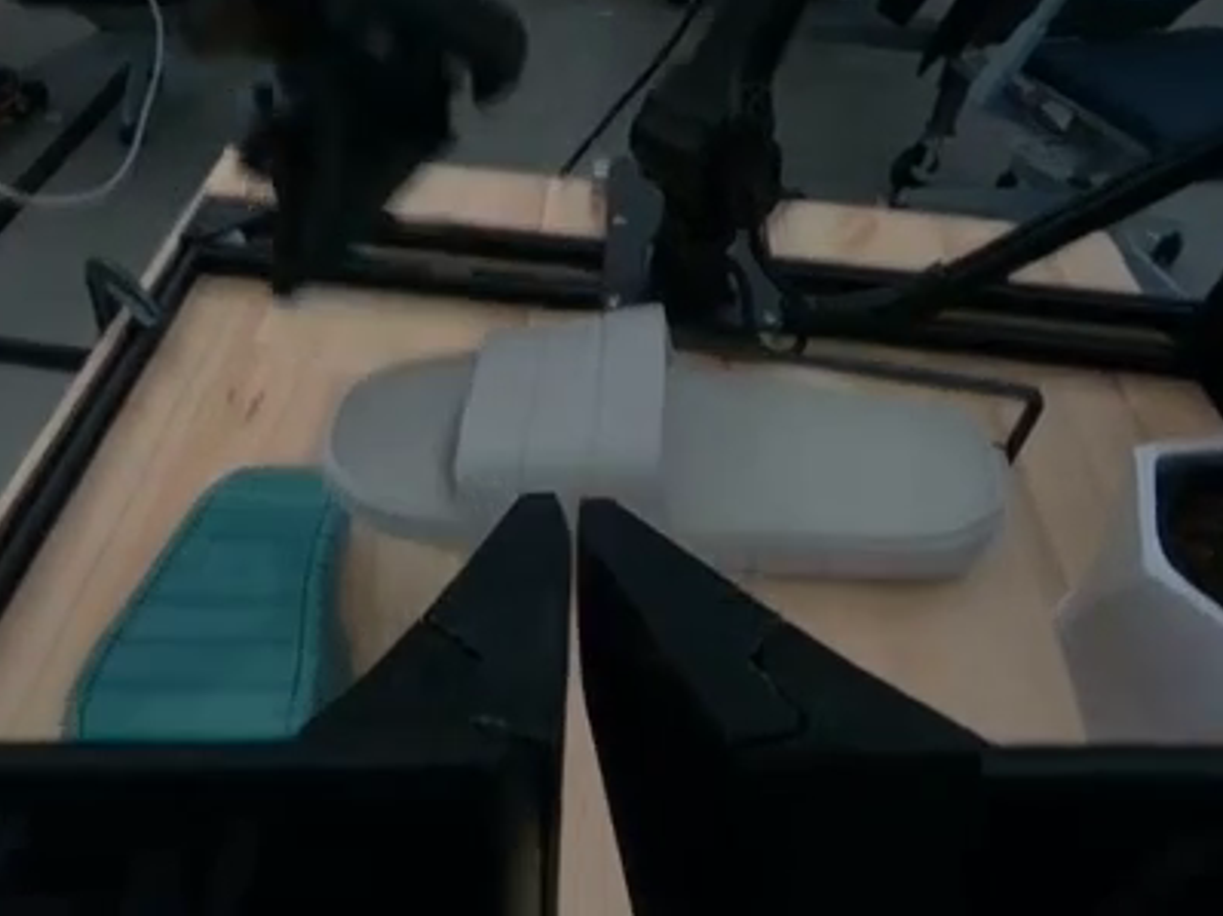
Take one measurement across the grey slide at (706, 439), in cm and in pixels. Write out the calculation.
Actual size: about 25.8 cm
Edge pixels: (339, 408), (1002, 465)
Size in the image = sqrt((1002 - 339)^2 + (465 - 408)^2) = 665 px
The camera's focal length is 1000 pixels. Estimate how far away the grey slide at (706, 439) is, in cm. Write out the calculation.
Depth = focal length * actual size / size in the image = 1000 * 25.8 / 665 = 38.8 cm
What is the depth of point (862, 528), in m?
0.355
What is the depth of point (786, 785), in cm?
5.1
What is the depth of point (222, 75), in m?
3.186
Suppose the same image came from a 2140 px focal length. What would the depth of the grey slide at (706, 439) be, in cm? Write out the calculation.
Depth = focal length * actual size / size in the image = 2140 * 25.8 / 665 = 83.0 cm
